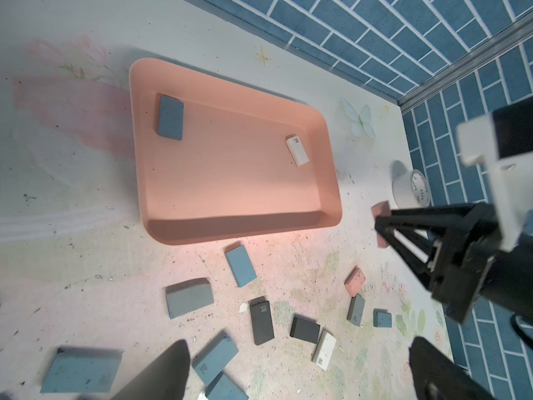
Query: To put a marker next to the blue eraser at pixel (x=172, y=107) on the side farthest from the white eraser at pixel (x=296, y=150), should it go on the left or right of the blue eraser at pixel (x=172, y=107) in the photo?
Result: left
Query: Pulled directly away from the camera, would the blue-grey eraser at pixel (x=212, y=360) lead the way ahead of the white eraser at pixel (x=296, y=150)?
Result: no
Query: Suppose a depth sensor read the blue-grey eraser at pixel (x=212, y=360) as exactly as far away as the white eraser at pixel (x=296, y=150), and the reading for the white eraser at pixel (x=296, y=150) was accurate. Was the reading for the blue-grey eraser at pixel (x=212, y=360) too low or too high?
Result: too high
